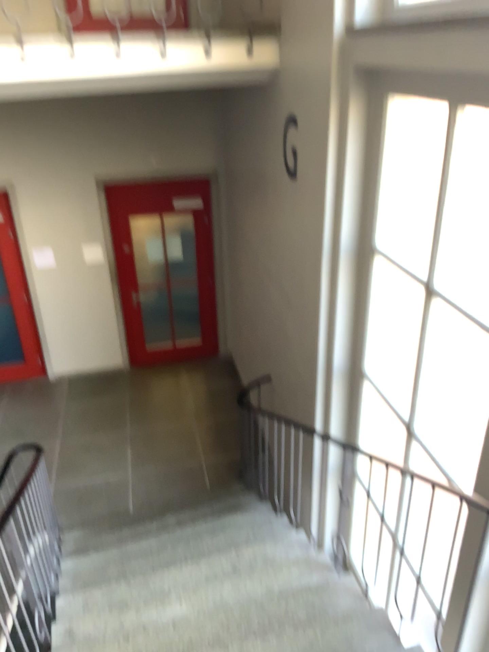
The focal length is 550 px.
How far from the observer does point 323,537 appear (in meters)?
3.37

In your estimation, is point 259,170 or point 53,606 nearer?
point 53,606

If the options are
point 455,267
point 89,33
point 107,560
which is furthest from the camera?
point 107,560

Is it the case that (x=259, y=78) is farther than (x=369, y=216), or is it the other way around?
(x=259, y=78)

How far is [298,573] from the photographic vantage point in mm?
3191

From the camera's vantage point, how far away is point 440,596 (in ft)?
7.01

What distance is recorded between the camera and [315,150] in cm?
329

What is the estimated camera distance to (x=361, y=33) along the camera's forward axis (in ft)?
8.55

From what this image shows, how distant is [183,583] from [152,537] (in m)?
0.90

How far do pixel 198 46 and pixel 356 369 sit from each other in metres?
2.34

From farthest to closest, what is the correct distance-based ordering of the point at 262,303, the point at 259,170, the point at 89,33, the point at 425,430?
the point at 262,303 > the point at 259,170 > the point at 89,33 > the point at 425,430

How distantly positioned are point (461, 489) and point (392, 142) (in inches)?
67.6

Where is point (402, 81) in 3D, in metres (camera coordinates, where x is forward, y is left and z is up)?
(2.59, -0.74, 1.14)

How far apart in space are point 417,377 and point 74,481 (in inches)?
131

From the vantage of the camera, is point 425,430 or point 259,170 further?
point 259,170

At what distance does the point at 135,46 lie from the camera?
3.43m

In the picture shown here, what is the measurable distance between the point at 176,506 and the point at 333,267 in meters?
2.52

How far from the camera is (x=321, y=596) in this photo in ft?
9.51

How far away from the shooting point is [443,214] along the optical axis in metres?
2.51

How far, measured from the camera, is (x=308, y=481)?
3.59 meters

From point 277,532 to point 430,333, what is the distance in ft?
6.38

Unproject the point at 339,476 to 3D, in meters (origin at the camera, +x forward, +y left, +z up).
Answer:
(3.04, -0.52, -0.84)

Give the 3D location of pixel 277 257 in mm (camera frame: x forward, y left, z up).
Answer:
(4352, -254, 530)
